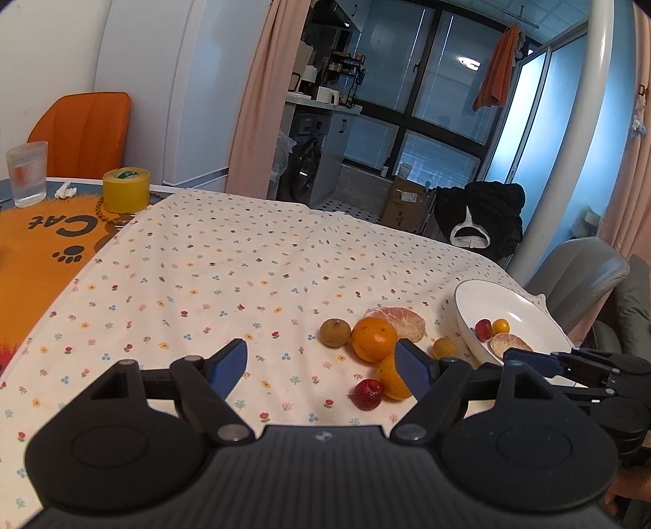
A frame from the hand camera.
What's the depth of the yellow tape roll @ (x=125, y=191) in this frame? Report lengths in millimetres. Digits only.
359
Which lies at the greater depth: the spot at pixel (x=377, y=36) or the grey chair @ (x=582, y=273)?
spot at pixel (x=377, y=36)
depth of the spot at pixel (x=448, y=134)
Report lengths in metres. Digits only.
2.352
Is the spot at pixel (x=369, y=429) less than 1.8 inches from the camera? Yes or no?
No
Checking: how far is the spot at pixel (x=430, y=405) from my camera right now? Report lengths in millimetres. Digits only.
69
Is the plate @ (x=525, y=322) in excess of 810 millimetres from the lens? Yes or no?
No
